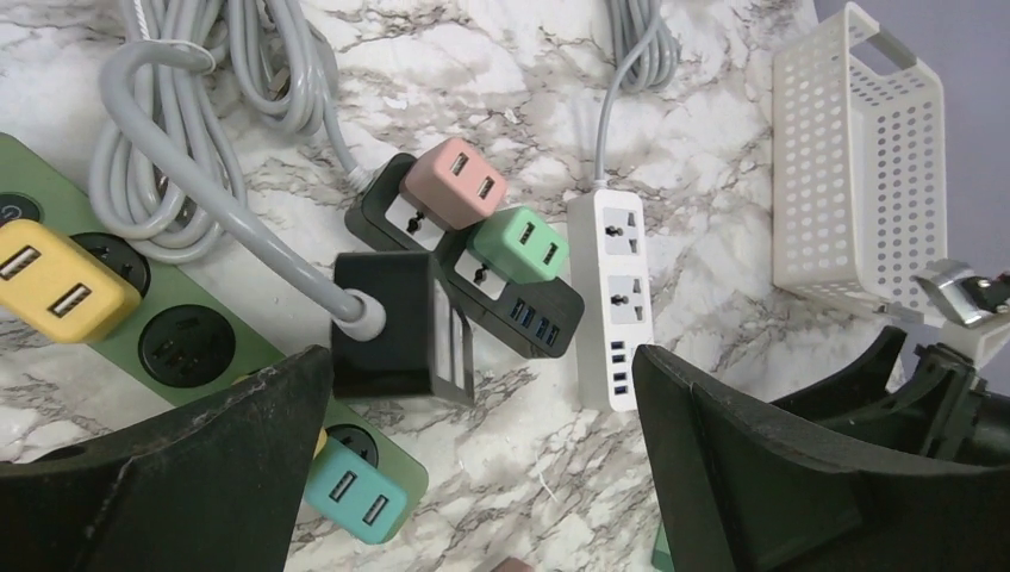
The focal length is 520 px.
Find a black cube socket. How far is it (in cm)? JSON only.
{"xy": [415, 362], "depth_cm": 15.6}
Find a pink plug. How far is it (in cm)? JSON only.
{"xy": [454, 185], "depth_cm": 25.2}
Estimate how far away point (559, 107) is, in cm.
39.7
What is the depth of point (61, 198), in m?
0.210
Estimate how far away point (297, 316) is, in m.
0.281
